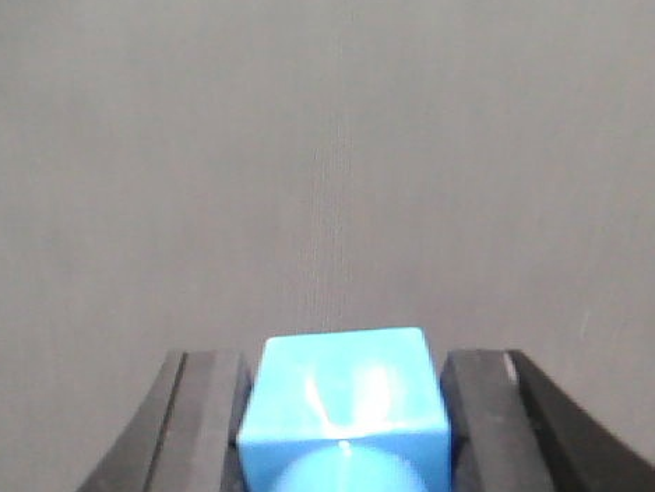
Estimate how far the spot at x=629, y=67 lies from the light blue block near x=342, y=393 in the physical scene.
0.48 meters
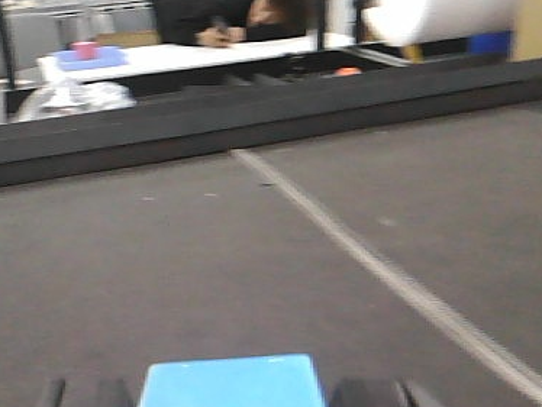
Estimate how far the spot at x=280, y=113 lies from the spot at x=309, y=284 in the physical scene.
0.57 meters
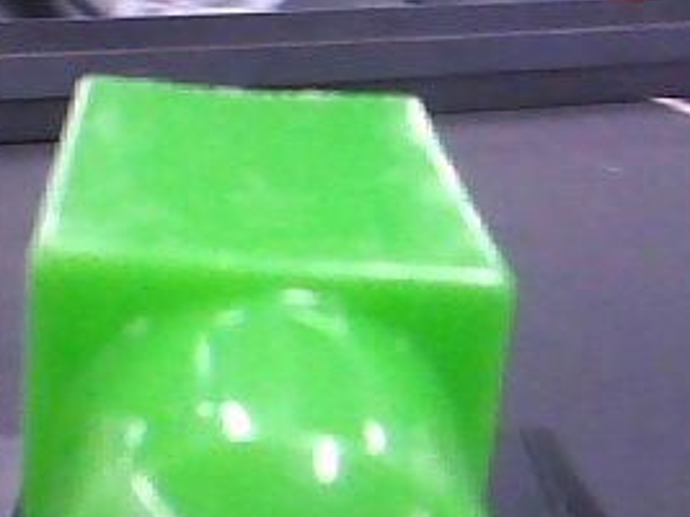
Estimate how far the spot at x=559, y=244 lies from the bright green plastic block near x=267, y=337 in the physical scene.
0.88 meters
